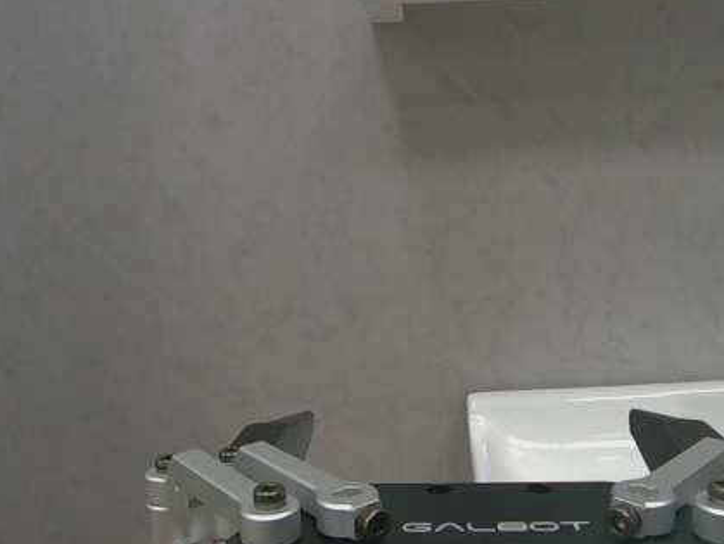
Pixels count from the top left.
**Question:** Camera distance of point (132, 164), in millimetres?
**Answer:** 683 mm

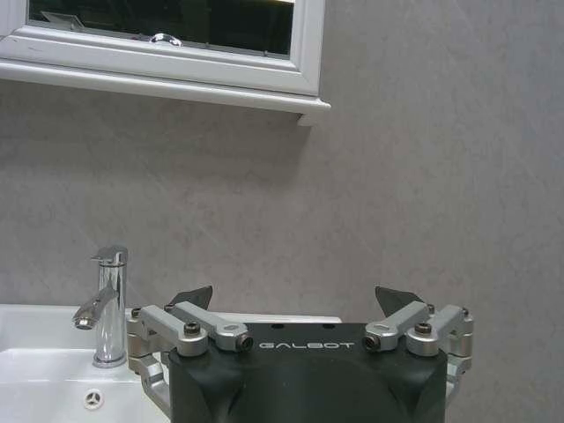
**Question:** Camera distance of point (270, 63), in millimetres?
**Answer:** 532 mm

